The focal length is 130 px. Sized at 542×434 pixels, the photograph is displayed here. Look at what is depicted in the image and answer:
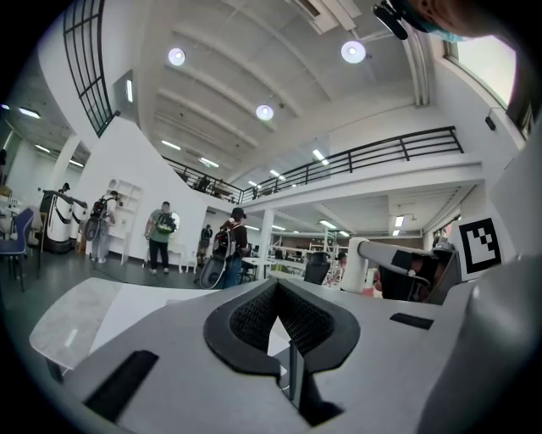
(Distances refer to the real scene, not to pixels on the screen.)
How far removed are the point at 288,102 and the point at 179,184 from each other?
4.672 metres

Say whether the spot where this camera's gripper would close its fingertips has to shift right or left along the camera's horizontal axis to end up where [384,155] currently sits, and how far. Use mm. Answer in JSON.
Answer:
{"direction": "right", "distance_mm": 2633}

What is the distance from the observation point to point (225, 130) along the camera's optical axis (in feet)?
17.235

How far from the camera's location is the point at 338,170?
10.161 ft

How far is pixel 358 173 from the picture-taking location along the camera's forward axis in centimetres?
248.5

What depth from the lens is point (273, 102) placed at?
3.971 metres

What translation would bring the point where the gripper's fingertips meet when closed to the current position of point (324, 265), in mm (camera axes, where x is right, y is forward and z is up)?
(729, 1645, -667)

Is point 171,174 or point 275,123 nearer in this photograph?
point 171,174

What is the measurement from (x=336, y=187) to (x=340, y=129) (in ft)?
7.136

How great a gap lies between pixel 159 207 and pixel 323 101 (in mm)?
6539

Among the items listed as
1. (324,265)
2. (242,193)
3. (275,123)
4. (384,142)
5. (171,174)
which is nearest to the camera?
(324,265)

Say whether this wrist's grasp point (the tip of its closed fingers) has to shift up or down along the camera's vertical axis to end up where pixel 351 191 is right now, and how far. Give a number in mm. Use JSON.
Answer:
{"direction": "up", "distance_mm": 629}

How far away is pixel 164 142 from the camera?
522.6 centimetres

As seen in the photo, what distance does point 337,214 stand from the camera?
4562 millimetres

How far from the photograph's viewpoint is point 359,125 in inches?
113.10

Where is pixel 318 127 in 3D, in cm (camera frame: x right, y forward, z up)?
(153.1, 380.4, 311.0)

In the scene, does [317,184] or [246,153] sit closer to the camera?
[317,184]

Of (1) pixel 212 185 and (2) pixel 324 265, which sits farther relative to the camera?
(1) pixel 212 185

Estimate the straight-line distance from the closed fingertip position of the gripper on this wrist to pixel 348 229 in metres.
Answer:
6.560

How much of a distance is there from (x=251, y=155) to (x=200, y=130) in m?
2.947

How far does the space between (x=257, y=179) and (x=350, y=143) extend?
270.26 inches

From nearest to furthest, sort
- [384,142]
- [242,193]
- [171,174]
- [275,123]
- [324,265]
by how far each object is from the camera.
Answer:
[324,265], [384,142], [171,174], [275,123], [242,193]

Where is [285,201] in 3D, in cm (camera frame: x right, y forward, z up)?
(33.6, 384.4, 47.3)

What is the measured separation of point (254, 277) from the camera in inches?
145.55

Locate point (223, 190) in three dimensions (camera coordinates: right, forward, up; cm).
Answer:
(-246.9, 582.8, 127.8)

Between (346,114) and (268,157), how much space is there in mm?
3499

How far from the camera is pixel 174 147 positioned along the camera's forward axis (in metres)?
5.918
